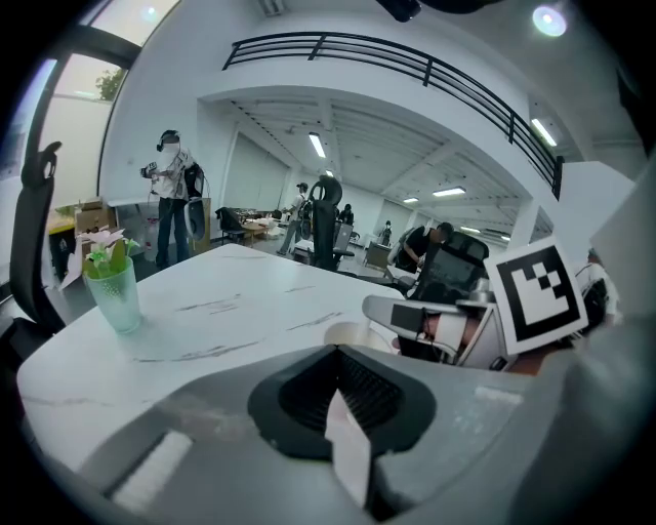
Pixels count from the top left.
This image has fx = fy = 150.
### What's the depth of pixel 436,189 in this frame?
3.281 metres

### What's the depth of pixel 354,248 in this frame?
4.848 metres

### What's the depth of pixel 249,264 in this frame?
0.443 metres

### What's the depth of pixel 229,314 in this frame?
0.245 metres

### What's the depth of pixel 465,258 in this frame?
0.866 metres

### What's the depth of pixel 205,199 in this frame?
2.257 metres

